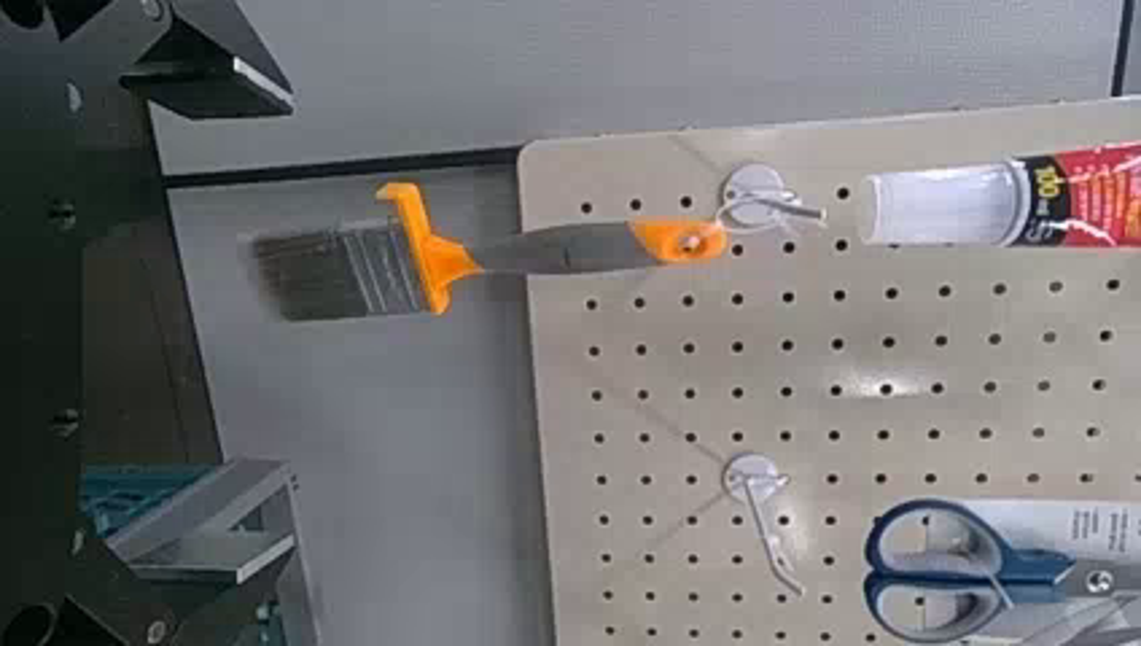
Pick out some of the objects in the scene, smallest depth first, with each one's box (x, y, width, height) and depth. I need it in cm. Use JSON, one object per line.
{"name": "gray metal frame", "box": [108, 458, 212, 188], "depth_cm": 25.2}
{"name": "blue scissors", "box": [864, 501, 277, 142], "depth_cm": 27.0}
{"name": "white pegboard hook", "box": [713, 164, 113, 73], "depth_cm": 32.7}
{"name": "beige pegboard", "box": [519, 100, 622, 546], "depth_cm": 34.5}
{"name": "white pegboard hook", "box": [724, 455, 81, 143], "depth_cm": 36.5}

